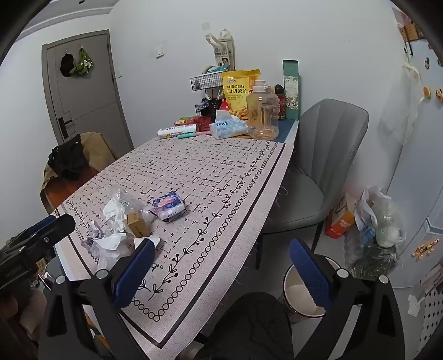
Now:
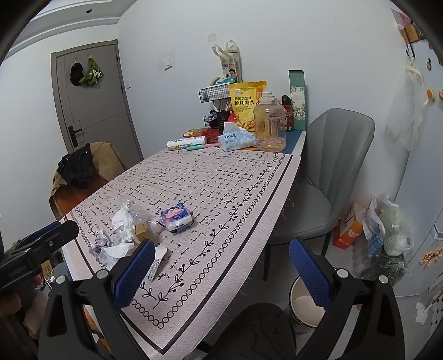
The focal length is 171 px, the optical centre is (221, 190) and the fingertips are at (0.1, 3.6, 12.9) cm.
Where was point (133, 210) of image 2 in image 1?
[124, 199]
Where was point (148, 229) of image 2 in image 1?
[140, 219]
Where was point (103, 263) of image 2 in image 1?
[95, 255]
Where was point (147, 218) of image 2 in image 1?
[139, 207]
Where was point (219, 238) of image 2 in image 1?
[213, 226]
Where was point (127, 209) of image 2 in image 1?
[118, 198]
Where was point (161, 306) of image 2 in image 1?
[156, 298]
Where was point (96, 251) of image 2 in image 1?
[88, 243]
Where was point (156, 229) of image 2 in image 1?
[148, 218]
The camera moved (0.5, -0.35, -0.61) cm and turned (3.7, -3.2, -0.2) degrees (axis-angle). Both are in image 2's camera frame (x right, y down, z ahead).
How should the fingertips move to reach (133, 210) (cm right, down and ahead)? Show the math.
Match in image 1: (124, 199)
Lens distortion: too large to triangulate
Depth ≈ 31.8 cm
Right of the camera ≈ -18.4 cm
Down from the camera ≈ 4.2 cm
From the fingertips = (right, down, depth) - fingertips = (-18.4, 4.2, 31.8) - (0.1, 3.6, 12.9) = (-18.5, 0.6, 18.9) cm
Between the fingers? no
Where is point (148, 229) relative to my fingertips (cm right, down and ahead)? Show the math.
Match in image 1: (140, 219)
Lens distortion: small
Corrected for the turn = (140, 219) rotated by (-3.7, 3.2, 0.2) degrees = (150, 229)
Disparity in x = 150 - 148 = 2 px, too small to triangulate
Depth ≈ 29.5 cm
Right of the camera ≈ -13.7 cm
Down from the camera ≈ 7.5 cm
From the fingertips = (right, down, depth) - fingertips = (-13.7, 7.5, 29.5) - (0.1, 3.6, 12.9) = (-13.8, 3.9, 16.6) cm
Between the fingers? no
